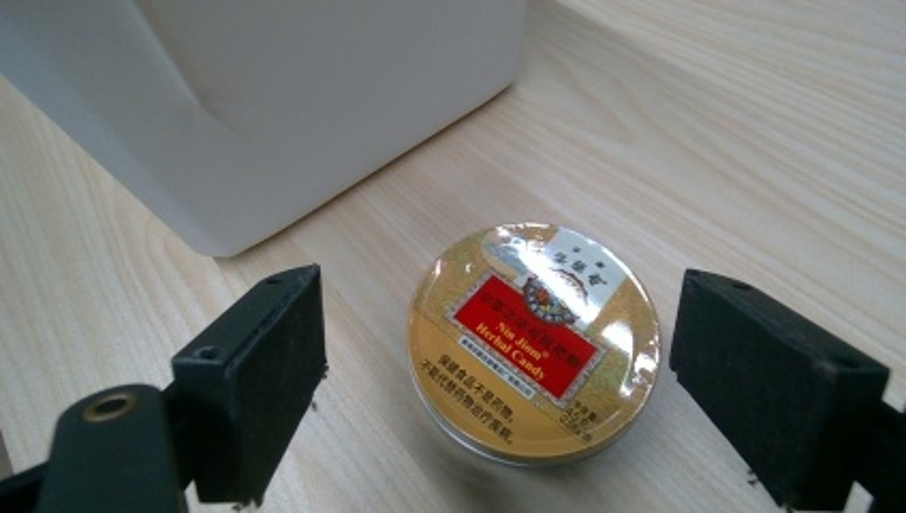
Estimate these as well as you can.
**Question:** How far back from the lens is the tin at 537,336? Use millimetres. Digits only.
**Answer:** 125

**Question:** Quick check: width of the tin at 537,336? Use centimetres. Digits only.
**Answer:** 6.7

